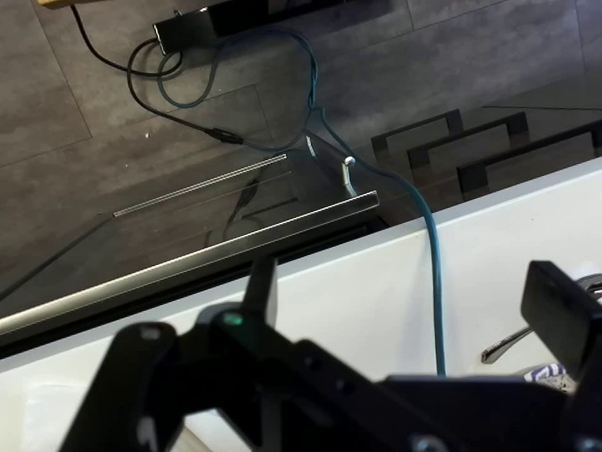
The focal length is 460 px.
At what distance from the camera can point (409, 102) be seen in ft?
4.270

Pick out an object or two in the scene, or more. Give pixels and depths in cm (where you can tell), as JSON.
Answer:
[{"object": "teal cable", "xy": [436, 282]}, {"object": "slim silver metal spoon", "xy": [506, 344], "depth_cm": 52.0}, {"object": "white counter", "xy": [535, 232], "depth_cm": 48.4}]

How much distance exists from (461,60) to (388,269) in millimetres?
1007

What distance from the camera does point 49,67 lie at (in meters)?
1.201

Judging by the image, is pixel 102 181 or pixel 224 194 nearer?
pixel 224 194

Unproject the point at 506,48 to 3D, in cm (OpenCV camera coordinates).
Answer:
(57.6, -49.7, 127.9)

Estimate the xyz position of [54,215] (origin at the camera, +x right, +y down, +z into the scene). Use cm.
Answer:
(-68.7, -2.9, 130.5)

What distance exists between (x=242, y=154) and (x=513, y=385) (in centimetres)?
123.7

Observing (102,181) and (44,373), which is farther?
(102,181)

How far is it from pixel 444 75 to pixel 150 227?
36.08 inches

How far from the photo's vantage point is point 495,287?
49.9 cm

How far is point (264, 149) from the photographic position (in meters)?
1.296

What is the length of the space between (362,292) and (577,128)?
364 millimetres

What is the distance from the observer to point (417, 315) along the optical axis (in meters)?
0.507

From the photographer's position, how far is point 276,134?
1.288 meters

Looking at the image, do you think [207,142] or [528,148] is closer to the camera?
[528,148]

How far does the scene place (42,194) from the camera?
4.226 ft

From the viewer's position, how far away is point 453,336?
1.686 ft
